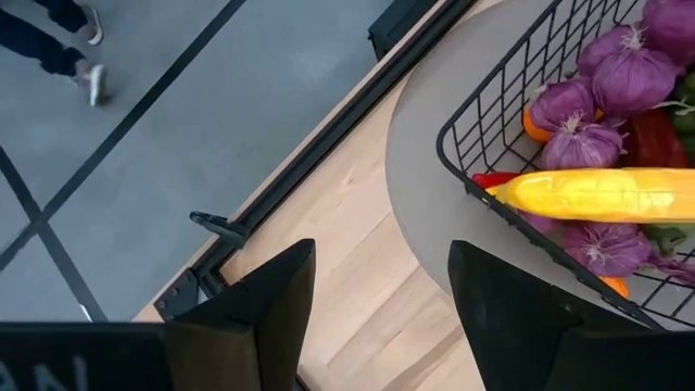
Operator: Does the camera see the surface at column 648, row 59 at a greater distance than the surface at column 450, row 293? Yes or no?
Robot: no
Operator: For this image, determine the depth of the surface at column 66, row 247. Report lengths in meters.
Robot: 1.41
Operator: Pick the nearer of the surface at column 653, row 221 and the surface at column 54, row 280.
Robot: surface at column 653, row 221
Operator: Tell me which of the surface at column 147, row 98 and the surface at column 357, row 65 is more distant from the lens.
Robot: surface at column 147, row 98
